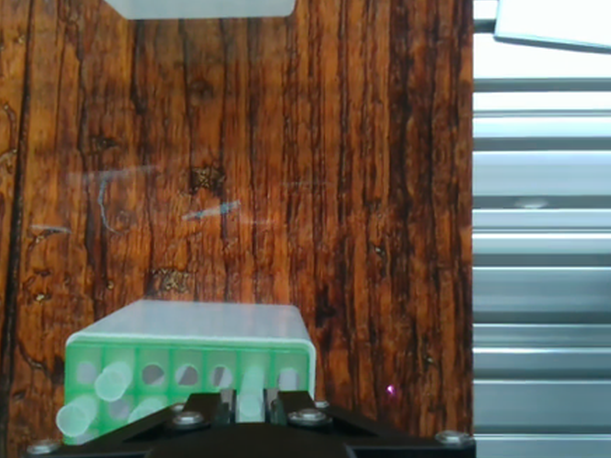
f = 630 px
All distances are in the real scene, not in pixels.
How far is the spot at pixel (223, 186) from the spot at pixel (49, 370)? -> The straight-line distance between the spot at pixel (223, 186) and the spot at pixel (49, 370) is 18.0 cm.
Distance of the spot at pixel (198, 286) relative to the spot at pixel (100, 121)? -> Going straight from the spot at pixel (100, 121) to the spot at pixel (198, 286) covers 13.5 cm.
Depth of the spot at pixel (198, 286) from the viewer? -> The camera is separated from the spot at pixel (198, 286) by 44.3 cm.
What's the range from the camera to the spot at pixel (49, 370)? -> The spot at pixel (49, 370) appears at a camera distance of 44.1 cm.
